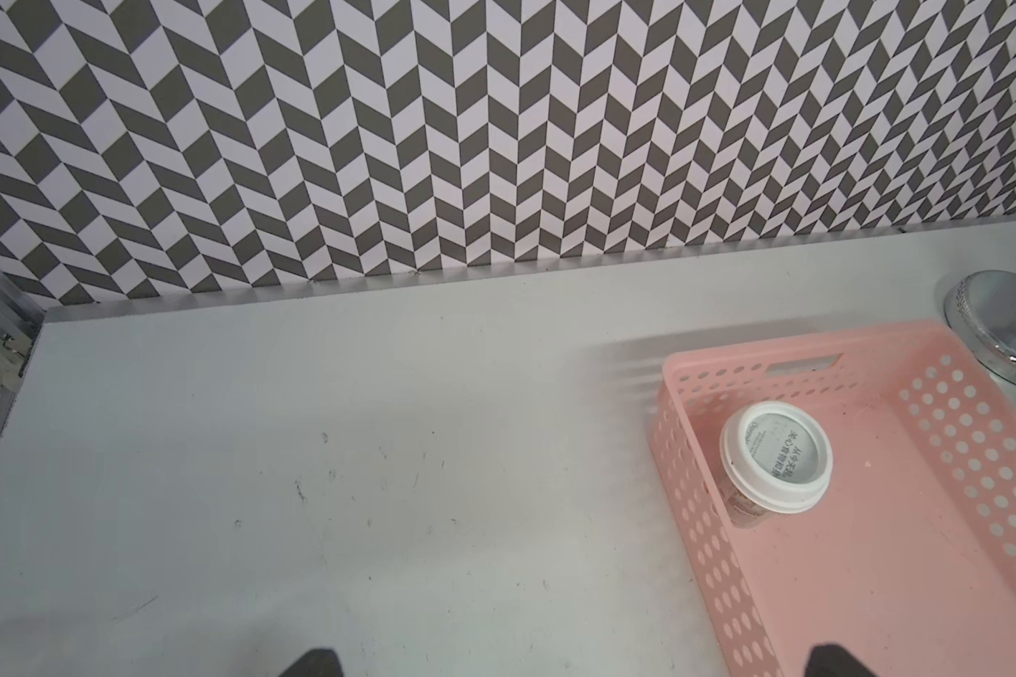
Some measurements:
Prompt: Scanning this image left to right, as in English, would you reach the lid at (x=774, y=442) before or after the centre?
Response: After.

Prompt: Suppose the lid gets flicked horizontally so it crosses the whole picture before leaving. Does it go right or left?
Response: Left.

